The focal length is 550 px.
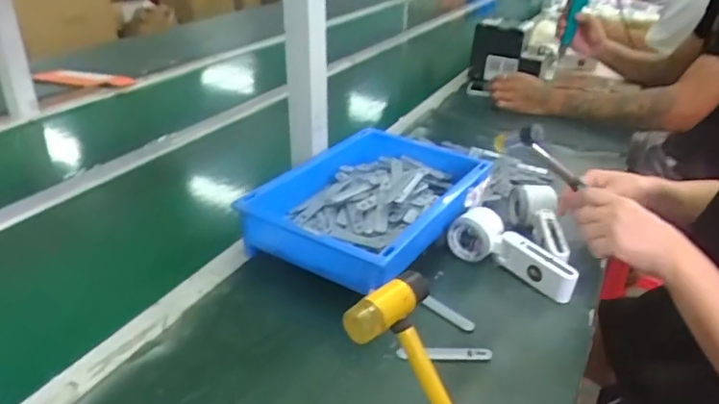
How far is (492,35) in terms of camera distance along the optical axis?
5.877 ft

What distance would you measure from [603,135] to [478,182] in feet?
2.041

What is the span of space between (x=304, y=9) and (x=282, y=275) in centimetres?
32.3

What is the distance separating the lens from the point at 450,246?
733 mm

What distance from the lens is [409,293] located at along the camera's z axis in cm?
36.7

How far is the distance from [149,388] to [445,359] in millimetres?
288

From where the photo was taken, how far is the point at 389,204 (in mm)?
700

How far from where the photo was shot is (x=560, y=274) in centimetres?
63.1

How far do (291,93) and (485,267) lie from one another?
0.350 m

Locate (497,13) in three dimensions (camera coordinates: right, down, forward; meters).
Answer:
(0.395, -0.538, 1.579)

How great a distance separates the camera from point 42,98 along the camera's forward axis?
133.6 centimetres

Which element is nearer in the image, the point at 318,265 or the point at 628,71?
the point at 318,265

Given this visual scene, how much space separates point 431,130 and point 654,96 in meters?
0.462

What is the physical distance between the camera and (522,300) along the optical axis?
2.149ft

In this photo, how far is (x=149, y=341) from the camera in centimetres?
55.6

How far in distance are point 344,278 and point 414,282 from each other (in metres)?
0.239

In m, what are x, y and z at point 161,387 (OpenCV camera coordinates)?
(-0.187, 0.175, 0.520)

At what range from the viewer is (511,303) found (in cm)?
65.0

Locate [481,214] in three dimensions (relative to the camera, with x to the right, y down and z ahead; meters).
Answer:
(0.155, 0.015, 0.704)

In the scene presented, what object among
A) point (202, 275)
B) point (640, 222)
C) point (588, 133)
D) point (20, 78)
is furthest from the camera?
point (588, 133)

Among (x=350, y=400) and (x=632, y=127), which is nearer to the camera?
(x=350, y=400)

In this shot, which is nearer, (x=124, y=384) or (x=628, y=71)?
(x=124, y=384)

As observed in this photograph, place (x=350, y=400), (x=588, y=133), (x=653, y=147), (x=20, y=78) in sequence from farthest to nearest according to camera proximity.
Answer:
(x=653, y=147) → (x=588, y=133) → (x=20, y=78) → (x=350, y=400)
